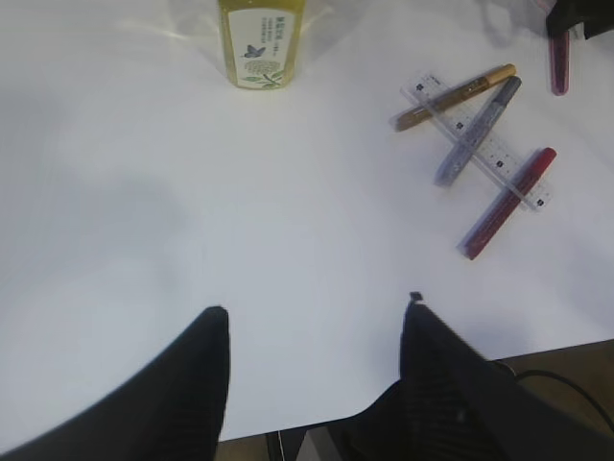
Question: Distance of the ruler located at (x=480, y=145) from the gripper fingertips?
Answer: around 37.4 cm

